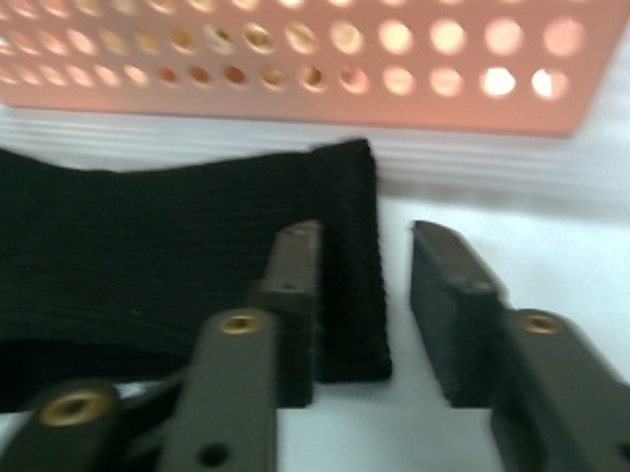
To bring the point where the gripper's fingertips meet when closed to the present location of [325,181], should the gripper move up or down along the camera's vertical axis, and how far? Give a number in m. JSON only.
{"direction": "up", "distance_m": 0.023}

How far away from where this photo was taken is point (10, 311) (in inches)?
4.34

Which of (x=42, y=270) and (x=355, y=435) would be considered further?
(x=42, y=270)

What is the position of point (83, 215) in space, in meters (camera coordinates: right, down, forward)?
(-0.083, -0.007, 0.157)

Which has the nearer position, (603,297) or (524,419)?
(524,419)

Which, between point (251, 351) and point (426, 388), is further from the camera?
point (426, 388)

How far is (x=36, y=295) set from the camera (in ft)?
0.39

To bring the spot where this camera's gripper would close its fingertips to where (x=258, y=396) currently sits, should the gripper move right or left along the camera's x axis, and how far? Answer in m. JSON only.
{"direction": "left", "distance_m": 0.020}

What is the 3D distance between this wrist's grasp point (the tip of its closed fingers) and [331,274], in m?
0.01

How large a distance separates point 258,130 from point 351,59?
0.168 ft

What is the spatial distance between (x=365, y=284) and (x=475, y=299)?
1.16 inches

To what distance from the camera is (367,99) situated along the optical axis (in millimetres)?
146

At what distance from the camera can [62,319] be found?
4.15 inches

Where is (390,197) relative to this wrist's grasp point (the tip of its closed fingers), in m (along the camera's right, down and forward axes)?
(0.011, -0.019, 0.023)

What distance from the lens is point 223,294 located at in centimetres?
11.0

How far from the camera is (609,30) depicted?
0.10 m

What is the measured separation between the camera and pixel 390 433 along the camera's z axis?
99 millimetres

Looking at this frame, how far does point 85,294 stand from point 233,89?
89 mm

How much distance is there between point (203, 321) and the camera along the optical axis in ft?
0.33

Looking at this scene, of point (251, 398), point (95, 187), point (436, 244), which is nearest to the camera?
point (251, 398)

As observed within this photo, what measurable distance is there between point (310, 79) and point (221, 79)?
0.114ft

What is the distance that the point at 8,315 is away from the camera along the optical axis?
4.26 inches

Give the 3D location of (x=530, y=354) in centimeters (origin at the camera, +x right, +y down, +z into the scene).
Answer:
(3.2, 1.8, 6.2)

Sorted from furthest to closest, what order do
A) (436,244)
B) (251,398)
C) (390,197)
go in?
(390,197)
(436,244)
(251,398)

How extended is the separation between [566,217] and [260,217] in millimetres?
88

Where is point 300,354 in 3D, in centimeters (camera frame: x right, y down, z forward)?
(-0.2, 2.0, 7.3)

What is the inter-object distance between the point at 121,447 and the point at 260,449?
21 millimetres
